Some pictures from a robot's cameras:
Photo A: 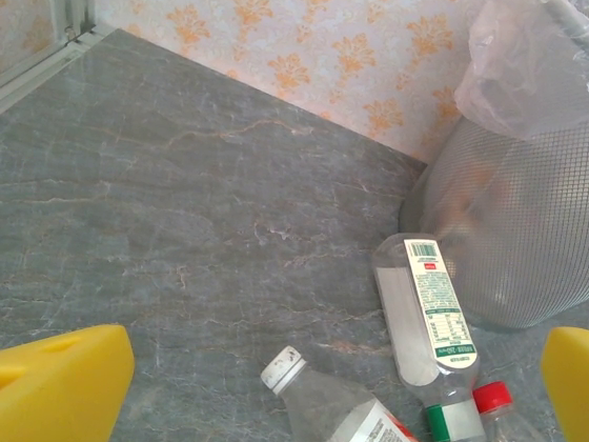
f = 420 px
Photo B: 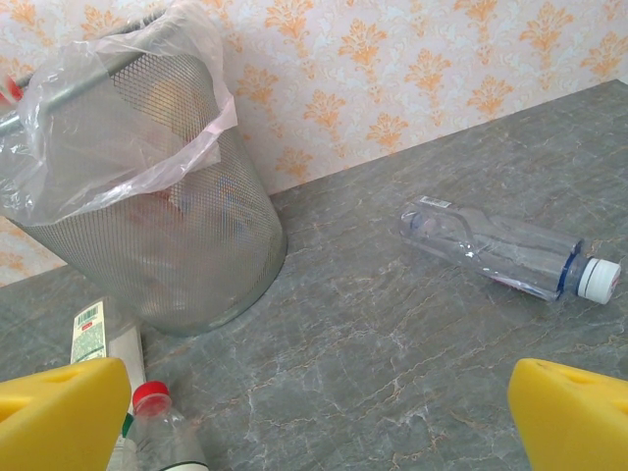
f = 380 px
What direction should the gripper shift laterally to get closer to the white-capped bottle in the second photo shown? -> right
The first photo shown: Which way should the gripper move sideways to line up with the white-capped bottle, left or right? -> right
